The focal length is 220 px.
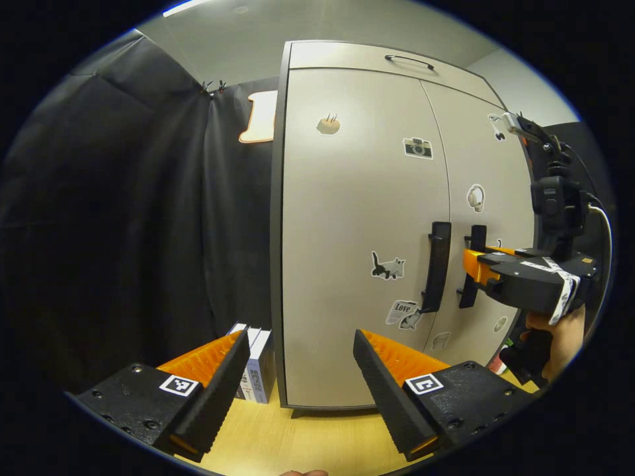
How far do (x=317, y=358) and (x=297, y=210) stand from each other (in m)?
0.28

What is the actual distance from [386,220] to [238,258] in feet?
1.94

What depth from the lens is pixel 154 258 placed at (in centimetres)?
50.3

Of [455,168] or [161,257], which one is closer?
[455,168]

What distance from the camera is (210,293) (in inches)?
28.82

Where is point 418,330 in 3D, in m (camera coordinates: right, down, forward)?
(0.175, 0.177, 0.299)

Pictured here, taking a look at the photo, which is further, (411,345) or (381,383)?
(411,345)

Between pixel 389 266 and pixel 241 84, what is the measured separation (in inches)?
40.78

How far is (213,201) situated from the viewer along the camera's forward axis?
0.71 meters

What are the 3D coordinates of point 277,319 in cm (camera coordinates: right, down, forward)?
(-6.1, 14.5, 30.3)

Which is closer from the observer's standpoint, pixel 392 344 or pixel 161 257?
pixel 392 344

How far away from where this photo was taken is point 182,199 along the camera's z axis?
604 mm

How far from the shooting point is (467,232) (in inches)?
11.06

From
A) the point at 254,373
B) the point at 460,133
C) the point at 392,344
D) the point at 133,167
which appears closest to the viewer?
the point at 392,344

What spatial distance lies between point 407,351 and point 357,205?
8.76 inches

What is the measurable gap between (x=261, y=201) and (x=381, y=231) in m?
0.53

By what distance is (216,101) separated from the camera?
0.69 m

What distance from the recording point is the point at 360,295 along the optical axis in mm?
297

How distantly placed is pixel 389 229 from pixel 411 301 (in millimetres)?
135

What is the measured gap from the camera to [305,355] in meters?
0.31

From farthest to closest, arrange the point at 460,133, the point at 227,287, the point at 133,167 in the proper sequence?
the point at 227,287
the point at 133,167
the point at 460,133

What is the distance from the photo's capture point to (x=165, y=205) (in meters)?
0.54

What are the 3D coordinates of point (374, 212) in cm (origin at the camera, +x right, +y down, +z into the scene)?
(7.9, -4.0, 28.5)
